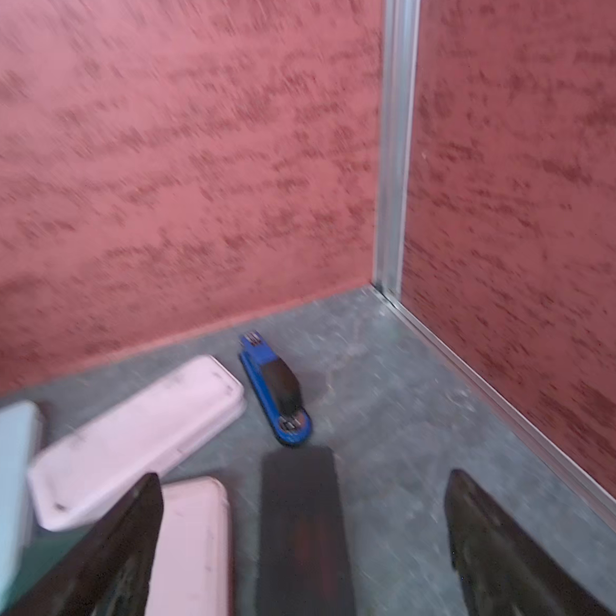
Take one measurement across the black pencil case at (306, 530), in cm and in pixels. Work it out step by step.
Actual size ≈ 6.6 cm
Edges: (259, 530), (345, 530)
Size in pixels = 345 − 259 = 86 px
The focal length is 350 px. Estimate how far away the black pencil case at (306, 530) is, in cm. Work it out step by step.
Depth = focal length × actual size ÷ size in pixels = 350 × 6.6 ÷ 86 = 26.9 cm
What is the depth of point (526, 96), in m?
0.342
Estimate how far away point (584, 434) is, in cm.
36.6
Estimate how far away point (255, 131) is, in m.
0.455
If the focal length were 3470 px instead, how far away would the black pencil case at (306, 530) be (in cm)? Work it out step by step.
Depth = focal length × actual size ÷ size in pixels = 3470 × 6.6 ÷ 86 = 266.3 cm
